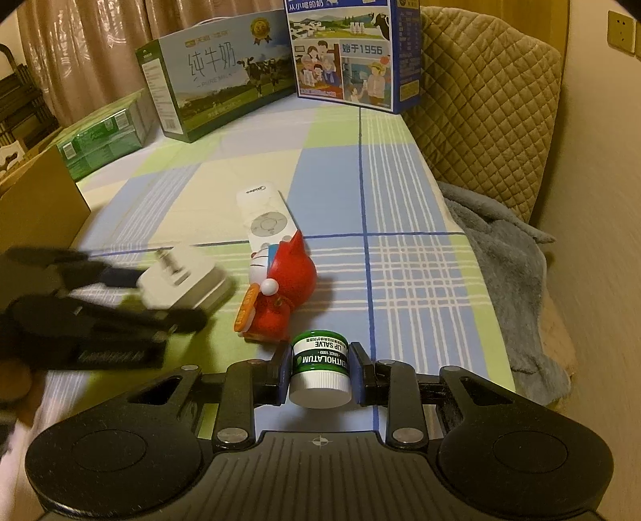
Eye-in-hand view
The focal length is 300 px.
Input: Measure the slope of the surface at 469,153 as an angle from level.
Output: 83°.
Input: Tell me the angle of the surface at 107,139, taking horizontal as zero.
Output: 90°.
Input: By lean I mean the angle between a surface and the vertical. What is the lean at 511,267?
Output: 34°.
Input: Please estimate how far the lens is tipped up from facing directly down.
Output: 43°.
